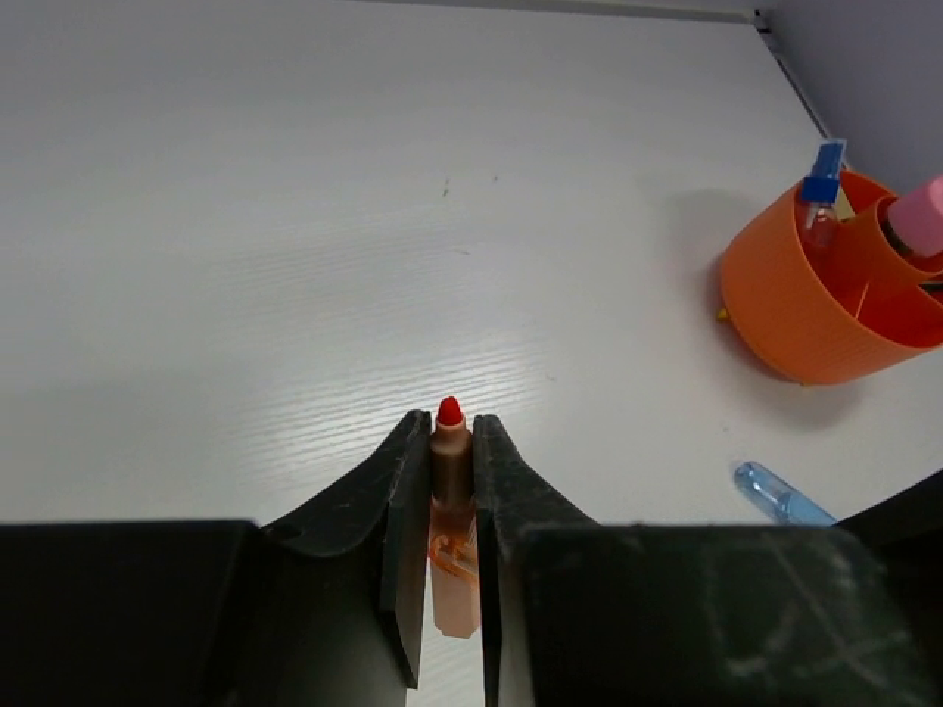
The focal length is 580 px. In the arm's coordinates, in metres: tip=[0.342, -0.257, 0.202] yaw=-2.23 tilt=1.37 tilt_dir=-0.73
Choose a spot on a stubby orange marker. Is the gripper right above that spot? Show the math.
Stubby orange marker: pixel (453, 538)
Spot straight below the gripper: (358, 540)
Error right in the picture ≈ 0.000 m
Error up in the picture ≈ -0.029 m
Picture right, in the arm's axes = (cos(yaw), sin(yaw)) = (cos(-2.23), sin(-2.23)) = (-0.612, -0.790)
Picture up, in the arm's axes = (-sin(yaw), cos(yaw)) = (0.790, -0.612)
Move = error right * picture right + error up * picture up = 0.000 * (-0.612, -0.790) + (-0.029) * (0.790, -0.612) = (-0.023, 0.018) m
New position = tip + move = (0.342, -0.257) + (-0.023, 0.018) = (0.319, -0.239) m
Distance to move = sqrt((-0.023)^2 + 0.018^2) = 0.029 m
Lined up (within 0.02 m)? 0.029 >= 0.02, so no
